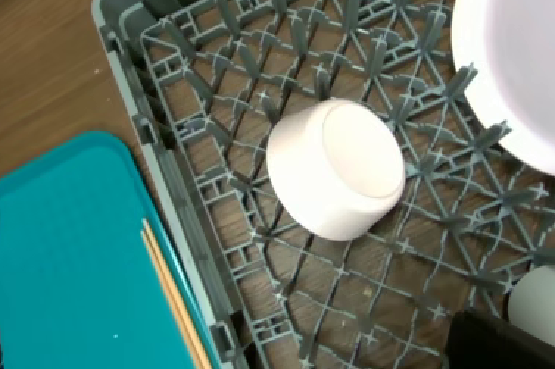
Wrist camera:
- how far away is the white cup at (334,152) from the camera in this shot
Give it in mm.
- In this image, the depth of the white cup at (334,152) is roughly 359 millimeters.
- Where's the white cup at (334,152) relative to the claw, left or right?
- Aligning the TCP with the white cup at (334,152) requires a shift to the right.
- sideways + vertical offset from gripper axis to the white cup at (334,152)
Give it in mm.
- Aligning the claw with the white cup at (334,152) in the tool frame takes 81 millimeters to the right and 74 millimeters down.
